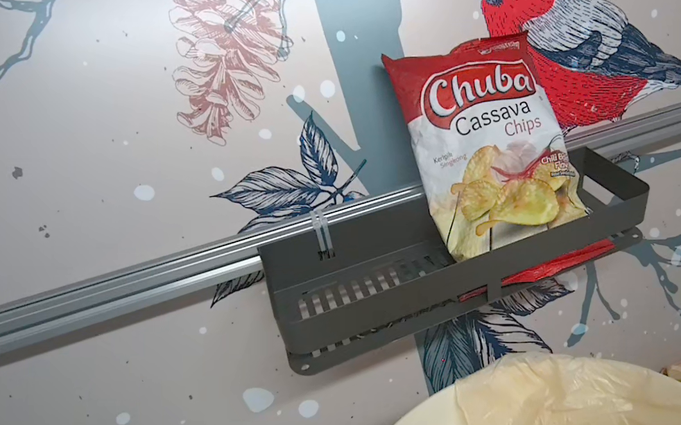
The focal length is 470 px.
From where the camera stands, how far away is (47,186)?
515mm

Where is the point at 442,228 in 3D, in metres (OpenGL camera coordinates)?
(0.110, -0.016, -0.482)

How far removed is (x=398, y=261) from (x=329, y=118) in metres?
0.170

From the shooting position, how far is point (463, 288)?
419 millimetres

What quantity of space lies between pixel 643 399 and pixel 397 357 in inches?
13.45

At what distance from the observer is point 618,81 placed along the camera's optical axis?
0.594 meters

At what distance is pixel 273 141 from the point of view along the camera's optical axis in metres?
0.547

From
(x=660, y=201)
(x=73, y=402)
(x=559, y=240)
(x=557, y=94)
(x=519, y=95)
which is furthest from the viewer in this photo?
(x=660, y=201)

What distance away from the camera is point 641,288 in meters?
0.649

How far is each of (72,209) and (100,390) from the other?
17.8 centimetres

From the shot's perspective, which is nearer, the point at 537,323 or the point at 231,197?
the point at 231,197

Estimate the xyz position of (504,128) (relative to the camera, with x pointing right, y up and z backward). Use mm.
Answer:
(175, 84, -478)

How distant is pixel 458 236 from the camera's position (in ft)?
1.540

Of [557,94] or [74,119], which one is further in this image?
[557,94]

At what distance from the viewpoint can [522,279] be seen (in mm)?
436

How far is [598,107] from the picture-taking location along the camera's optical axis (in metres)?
0.596

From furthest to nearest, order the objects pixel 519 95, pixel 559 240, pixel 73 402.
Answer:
pixel 73 402 → pixel 519 95 → pixel 559 240

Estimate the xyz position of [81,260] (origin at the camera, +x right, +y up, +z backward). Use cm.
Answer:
(-24.2, -4.7, -52.6)

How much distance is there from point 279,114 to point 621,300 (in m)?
0.553

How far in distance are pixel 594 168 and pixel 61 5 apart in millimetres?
560

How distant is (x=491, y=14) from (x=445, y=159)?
0.659ft

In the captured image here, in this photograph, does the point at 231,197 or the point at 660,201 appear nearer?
the point at 231,197

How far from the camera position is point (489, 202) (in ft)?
1.539
